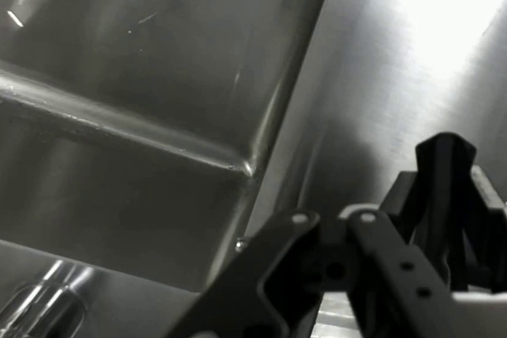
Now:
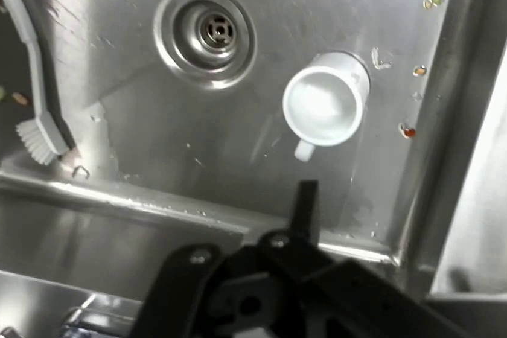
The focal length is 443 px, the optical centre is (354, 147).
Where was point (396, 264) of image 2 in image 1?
[248, 173]
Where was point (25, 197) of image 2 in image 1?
out of view
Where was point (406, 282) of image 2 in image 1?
[255, 198]
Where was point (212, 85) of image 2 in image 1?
out of view
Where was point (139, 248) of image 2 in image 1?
out of view
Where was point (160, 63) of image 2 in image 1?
out of view
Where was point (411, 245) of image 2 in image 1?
[269, 150]
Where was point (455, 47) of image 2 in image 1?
out of view
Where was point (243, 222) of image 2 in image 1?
[22, 87]
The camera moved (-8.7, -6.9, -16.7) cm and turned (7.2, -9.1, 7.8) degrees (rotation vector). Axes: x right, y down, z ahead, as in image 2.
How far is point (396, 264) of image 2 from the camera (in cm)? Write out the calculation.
In image 1: (248, 173)
Lens distortion: small
With the camera's turn undone = (248, 173) rotated by (-7.2, 9.1, -7.8) degrees = (327, 238)
Disparity in x = 327 - 396 = -69 px
Pixels from centre = 327 - 354 = -27 px
Depth = (focal length * move right - pixels from centre * move ahead) / disparity = (443 * (-8.7) - (-27) * (-16.7)) / (-69) = (-3854.1 - 450.9) / (-69) = -4305 / (-69) = 62.4 cm
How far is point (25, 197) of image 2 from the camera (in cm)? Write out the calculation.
In image 1: out of view, so can't triangulate
Depth by eye ~ 63.7 cm
